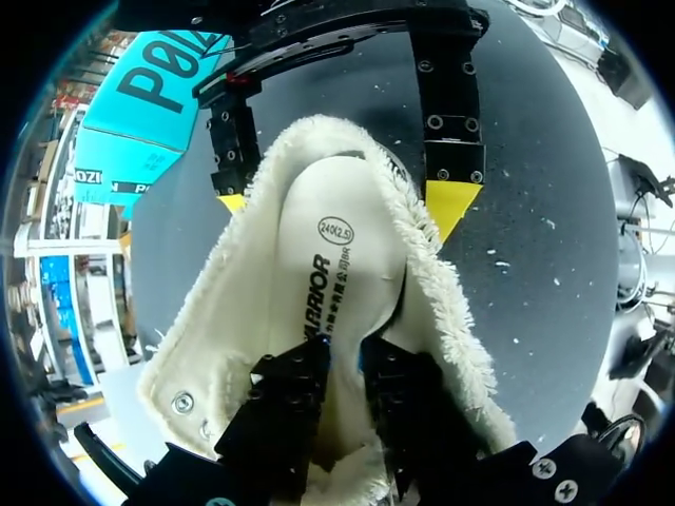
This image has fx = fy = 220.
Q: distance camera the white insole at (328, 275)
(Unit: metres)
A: I'd say 0.102m.
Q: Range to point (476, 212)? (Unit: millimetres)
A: That's 96mm.
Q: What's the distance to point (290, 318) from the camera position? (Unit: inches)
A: Looks like 4.1in.
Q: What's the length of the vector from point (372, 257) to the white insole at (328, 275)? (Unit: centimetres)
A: 2.2cm
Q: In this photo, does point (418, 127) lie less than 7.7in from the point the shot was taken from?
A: Yes.
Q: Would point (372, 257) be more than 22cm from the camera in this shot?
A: No.
